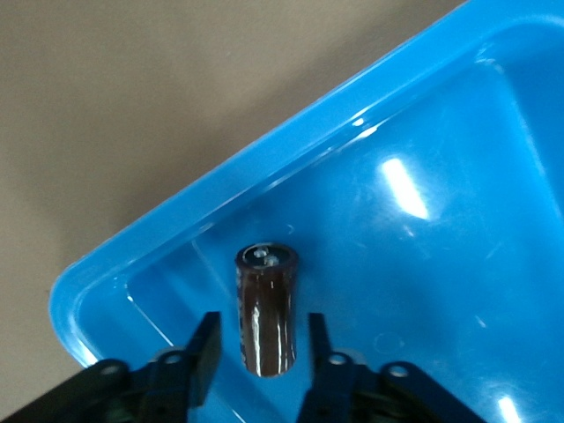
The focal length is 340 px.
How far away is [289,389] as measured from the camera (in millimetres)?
210

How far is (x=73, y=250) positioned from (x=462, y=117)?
20.6 cm

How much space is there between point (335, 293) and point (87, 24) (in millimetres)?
171

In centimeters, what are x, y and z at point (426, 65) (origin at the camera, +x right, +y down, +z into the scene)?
(4.8, -5.1, 11.6)

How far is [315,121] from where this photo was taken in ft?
0.400

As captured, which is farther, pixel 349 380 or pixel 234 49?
pixel 234 49

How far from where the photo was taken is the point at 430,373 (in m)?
0.202

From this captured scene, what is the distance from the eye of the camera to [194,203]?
0.133 m

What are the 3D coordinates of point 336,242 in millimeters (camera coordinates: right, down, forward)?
(26, 14, 173)

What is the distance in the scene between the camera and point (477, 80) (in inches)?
5.75

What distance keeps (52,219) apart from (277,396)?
0.540 feet

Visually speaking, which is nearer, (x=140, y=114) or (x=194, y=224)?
(x=194, y=224)

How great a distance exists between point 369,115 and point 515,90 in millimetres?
74

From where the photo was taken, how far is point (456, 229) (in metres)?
0.170

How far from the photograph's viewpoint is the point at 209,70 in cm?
15.1

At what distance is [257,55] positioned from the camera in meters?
0.148
